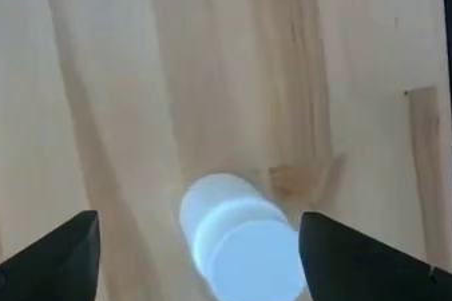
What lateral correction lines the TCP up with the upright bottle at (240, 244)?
1.9 cm right.
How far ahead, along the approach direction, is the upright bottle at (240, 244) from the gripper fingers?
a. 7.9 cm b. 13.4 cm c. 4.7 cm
c
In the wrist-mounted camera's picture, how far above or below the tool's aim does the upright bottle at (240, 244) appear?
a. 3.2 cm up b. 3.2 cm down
b
